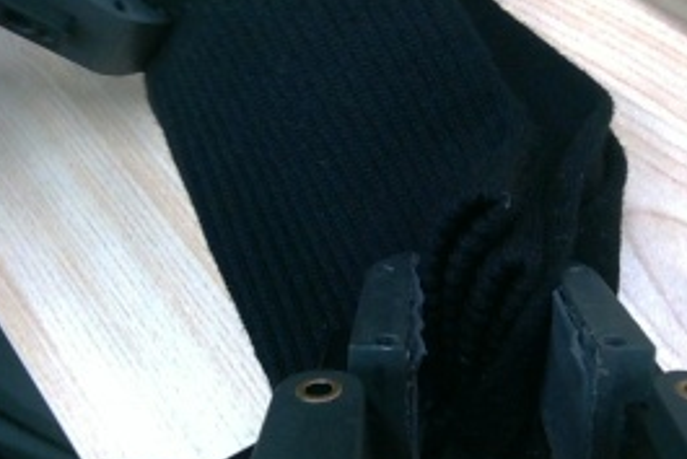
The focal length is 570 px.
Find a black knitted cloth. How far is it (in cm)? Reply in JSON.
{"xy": [387, 128], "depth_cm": 10.9}
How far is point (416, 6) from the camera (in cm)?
11.0
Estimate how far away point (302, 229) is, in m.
0.11
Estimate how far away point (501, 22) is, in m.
0.12
